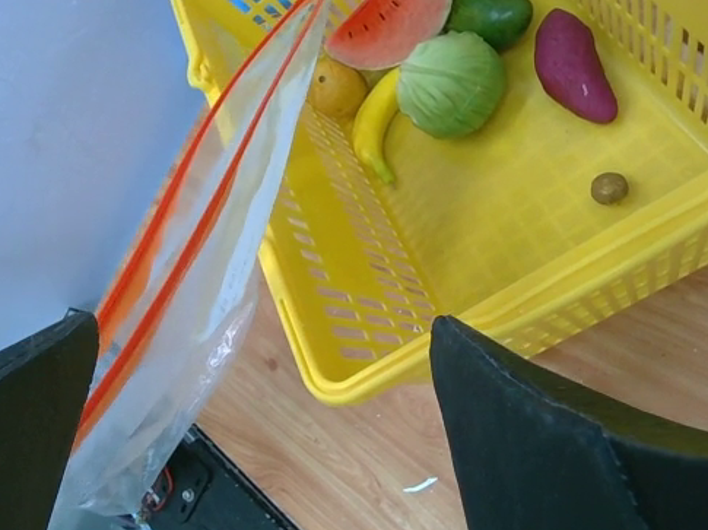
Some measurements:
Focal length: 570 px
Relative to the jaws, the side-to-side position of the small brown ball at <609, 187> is 26.5 centimetres to the right.
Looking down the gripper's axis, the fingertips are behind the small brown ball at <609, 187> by 25.3 centimetres.
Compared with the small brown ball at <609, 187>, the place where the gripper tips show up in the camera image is lower.
